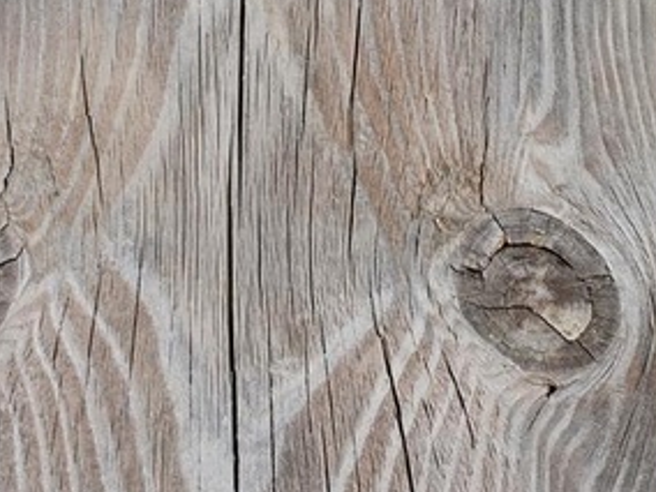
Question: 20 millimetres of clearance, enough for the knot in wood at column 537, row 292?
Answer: Nope.

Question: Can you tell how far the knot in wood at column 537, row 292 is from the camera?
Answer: I'd estimate 476 millimetres.

